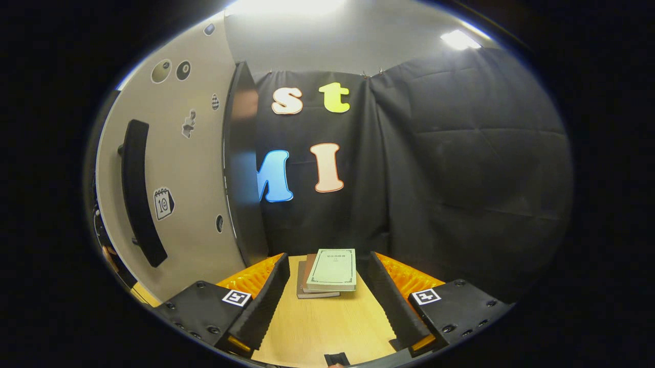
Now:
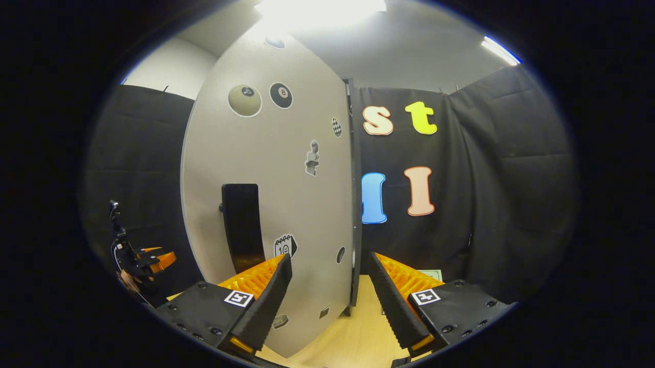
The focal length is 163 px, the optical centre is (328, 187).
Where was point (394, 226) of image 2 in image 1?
[302, 204]
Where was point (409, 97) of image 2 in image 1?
[326, 79]
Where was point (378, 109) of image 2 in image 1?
[290, 90]
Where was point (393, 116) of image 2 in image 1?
[304, 96]
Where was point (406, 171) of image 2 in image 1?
[312, 148]
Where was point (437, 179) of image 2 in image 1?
[346, 156]
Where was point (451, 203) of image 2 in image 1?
[363, 180]
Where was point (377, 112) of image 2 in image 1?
[288, 92]
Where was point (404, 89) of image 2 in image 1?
[324, 72]
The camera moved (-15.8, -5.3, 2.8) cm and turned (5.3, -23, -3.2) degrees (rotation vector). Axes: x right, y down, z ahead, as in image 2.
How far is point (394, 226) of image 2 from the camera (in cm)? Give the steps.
Same point in image 1: (302, 204)
Lens distortion: too large to triangulate
Depth ~ 80.0 cm
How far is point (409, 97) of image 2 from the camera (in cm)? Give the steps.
Same point in image 1: (326, 79)
Lens distortion: too large to triangulate
Depth ~ 85.3 cm
